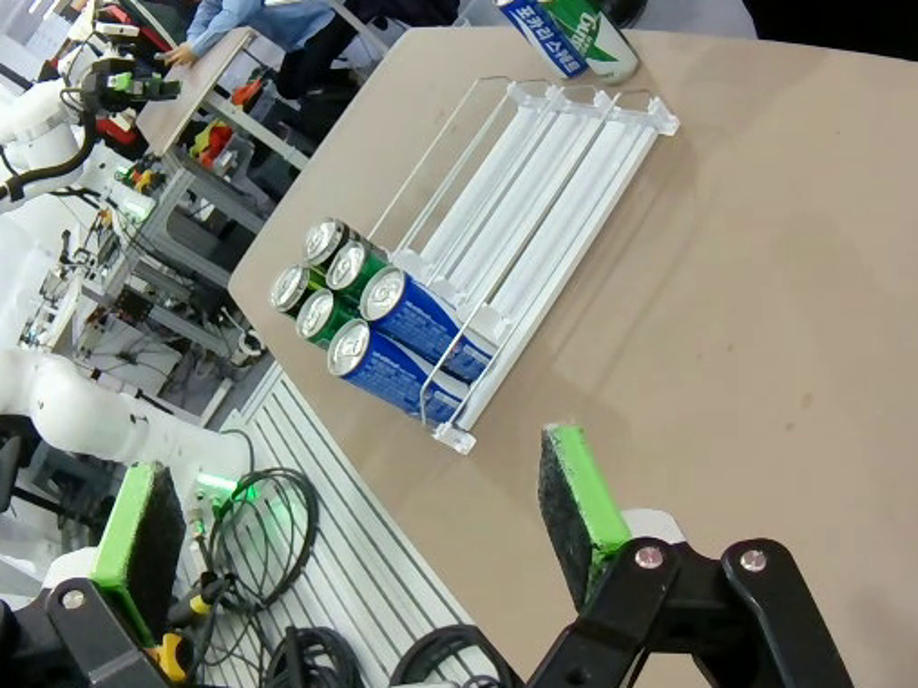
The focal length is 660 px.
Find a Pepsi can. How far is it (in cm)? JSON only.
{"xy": [366, 359], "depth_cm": 53.0}
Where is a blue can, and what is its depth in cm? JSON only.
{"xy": [516, 0], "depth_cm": 67.3}
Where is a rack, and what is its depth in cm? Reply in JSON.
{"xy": [511, 218], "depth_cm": 69.6}
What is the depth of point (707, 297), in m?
0.486
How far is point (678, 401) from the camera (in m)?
0.462
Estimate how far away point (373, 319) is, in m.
0.537
